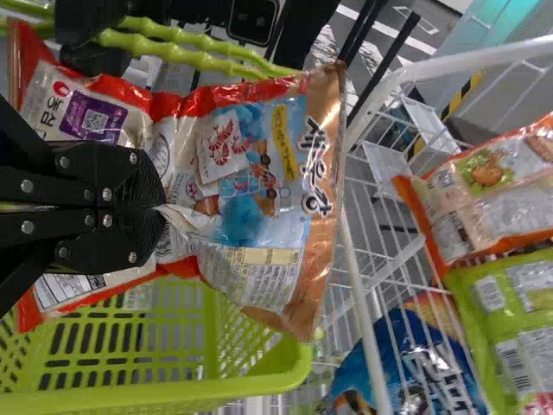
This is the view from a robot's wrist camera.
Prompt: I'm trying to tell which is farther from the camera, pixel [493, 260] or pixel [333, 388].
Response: pixel [333, 388]

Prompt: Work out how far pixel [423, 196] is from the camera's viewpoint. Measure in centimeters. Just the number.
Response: 46.4

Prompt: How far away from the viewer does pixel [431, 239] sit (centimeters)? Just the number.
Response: 44.4

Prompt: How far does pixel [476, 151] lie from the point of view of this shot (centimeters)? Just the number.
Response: 45.0

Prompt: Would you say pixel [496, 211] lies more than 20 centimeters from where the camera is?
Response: Yes

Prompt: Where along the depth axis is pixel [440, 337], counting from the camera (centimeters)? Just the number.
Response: 38.6

